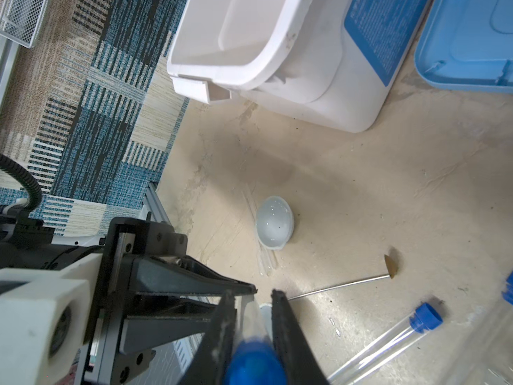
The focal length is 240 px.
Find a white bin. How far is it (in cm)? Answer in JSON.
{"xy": [326, 30], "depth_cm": 16.4}
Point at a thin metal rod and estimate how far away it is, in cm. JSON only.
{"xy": [367, 279], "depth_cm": 23.0}
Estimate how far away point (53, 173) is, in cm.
65.2
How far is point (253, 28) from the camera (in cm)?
34.2
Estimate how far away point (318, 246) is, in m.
0.278
